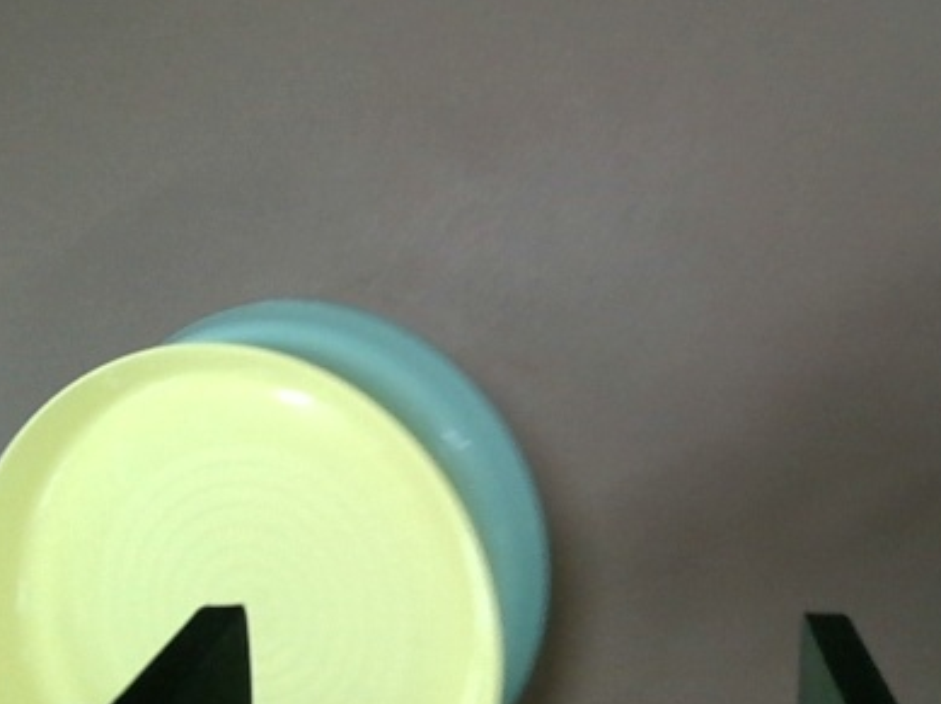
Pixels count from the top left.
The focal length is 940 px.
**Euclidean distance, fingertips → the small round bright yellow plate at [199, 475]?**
approx. 0.183 m

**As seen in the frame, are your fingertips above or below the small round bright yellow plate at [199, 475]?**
below

